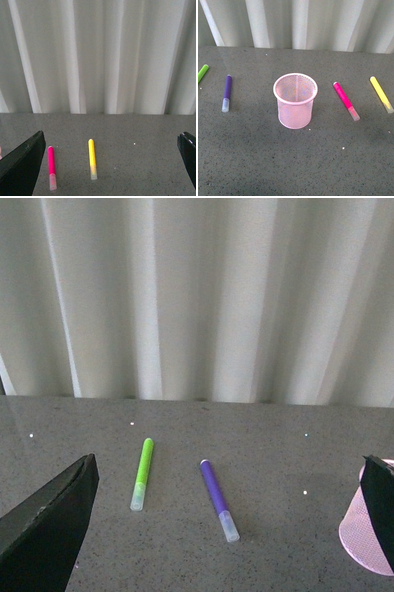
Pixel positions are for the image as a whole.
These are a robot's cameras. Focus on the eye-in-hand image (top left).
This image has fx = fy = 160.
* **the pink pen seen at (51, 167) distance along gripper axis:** 19.9cm
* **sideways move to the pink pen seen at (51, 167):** Left 12.3cm
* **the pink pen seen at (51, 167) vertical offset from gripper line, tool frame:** Down 29.0cm
